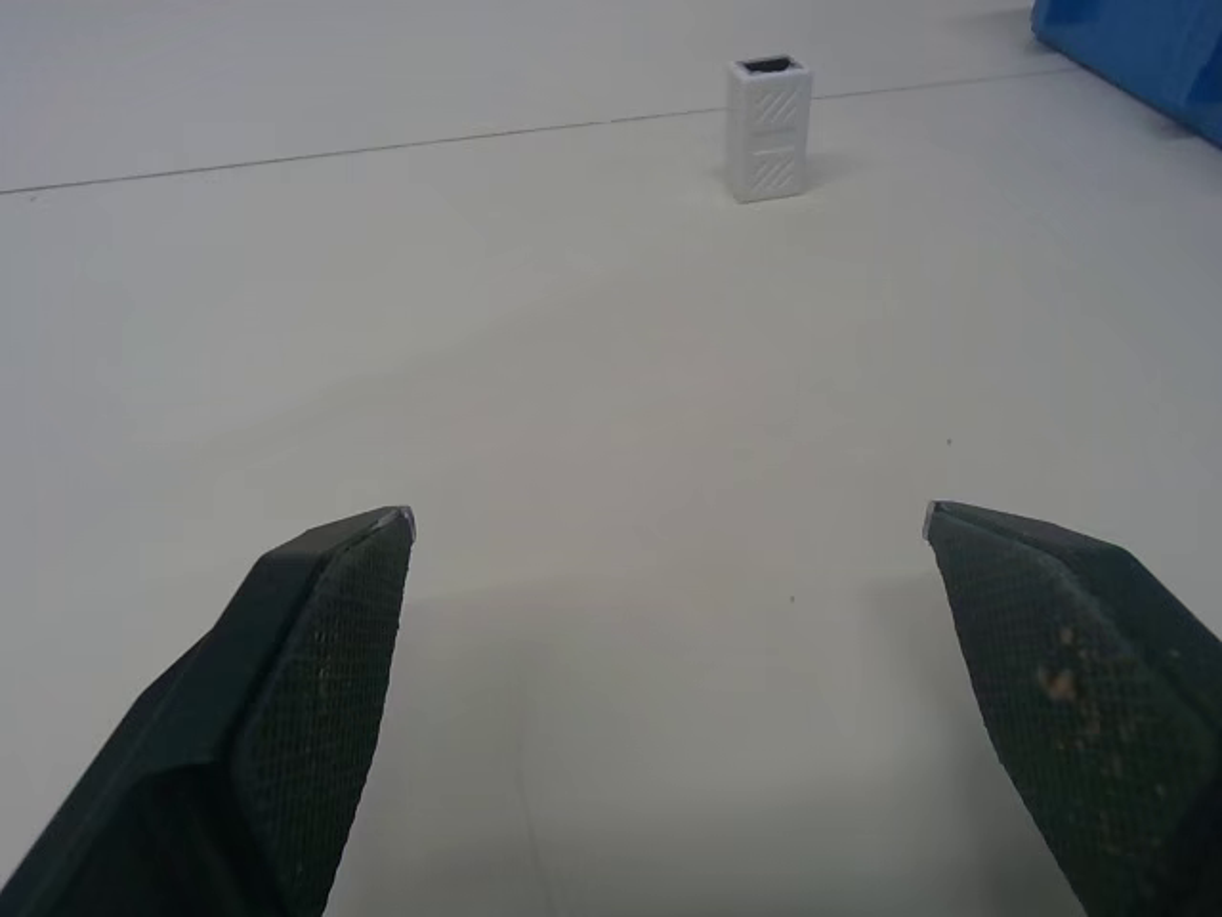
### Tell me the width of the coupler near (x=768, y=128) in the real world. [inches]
0.9 inches

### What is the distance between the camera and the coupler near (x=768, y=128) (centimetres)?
21.0 centimetres

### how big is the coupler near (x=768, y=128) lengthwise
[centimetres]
3.8 centimetres

